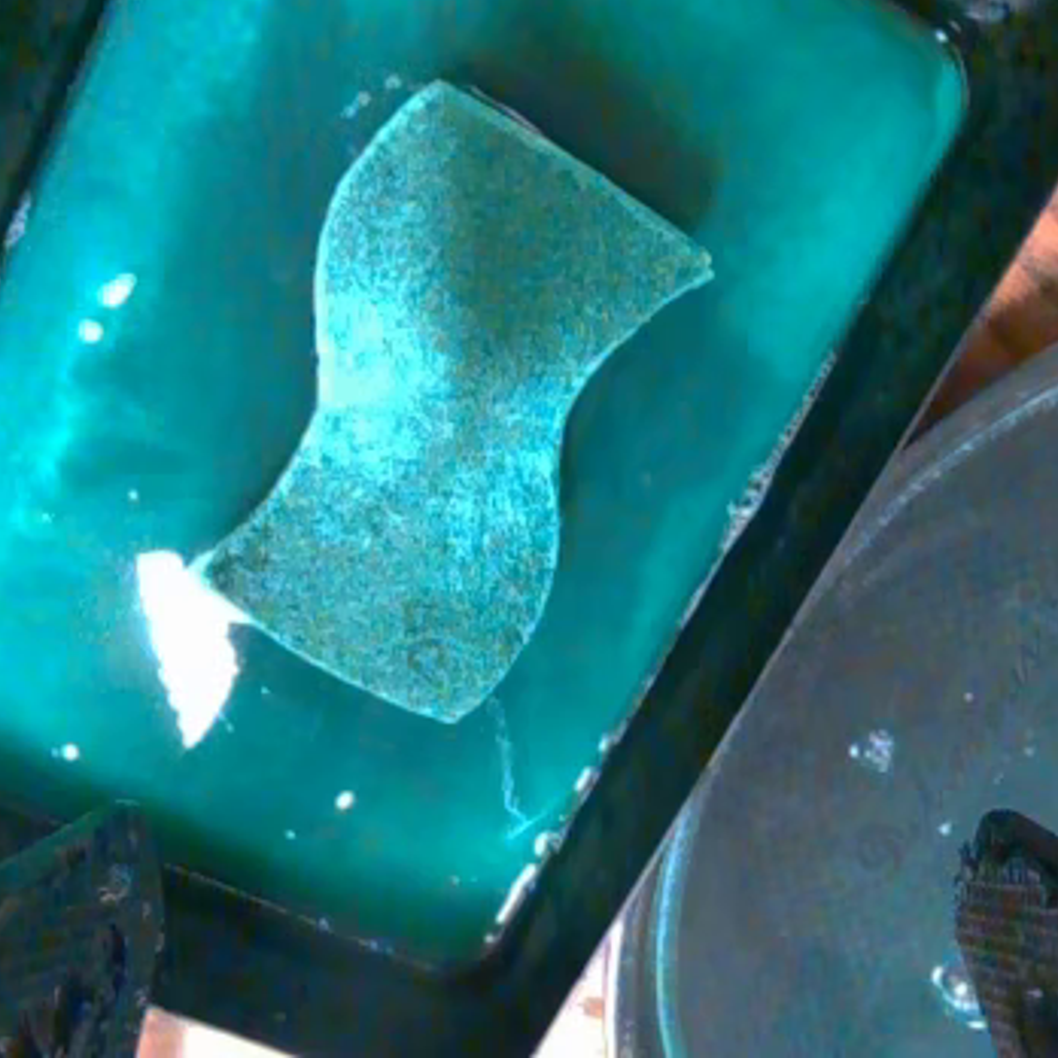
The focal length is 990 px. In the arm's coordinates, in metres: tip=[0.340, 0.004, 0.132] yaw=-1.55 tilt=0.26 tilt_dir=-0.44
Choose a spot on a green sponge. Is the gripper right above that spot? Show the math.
Green sponge: pixel (436, 484)
Spot straight below the gripper: (488, 522)
Offset right in the picture: about -0.012 m
Offset up in the picture: about 0.011 m
Picture right, in the arm's axes = (cos(yaw), sin(yaw)) = (cos(-1.55), sin(-1.55)) = (0.021, -1.000)
Picture up, in the arm's axes = (-sin(yaw), cos(yaw)) = (1.000, 0.021)
Move = offset right * picture right + offset up * picture up = -0.012 * (0.021, -1.000) + 0.011 * (1.000, 0.021) = (0.011, 0.012) m
Goal = tip + move = (0.340, 0.004) + (0.011, 0.012) = (0.351, 0.016) m
Distance to move = sqrt(0.011^2 + 0.012^2) = 0.016 m
Lined up (within 0.02 m)? 0.016 < 0.02, so yes
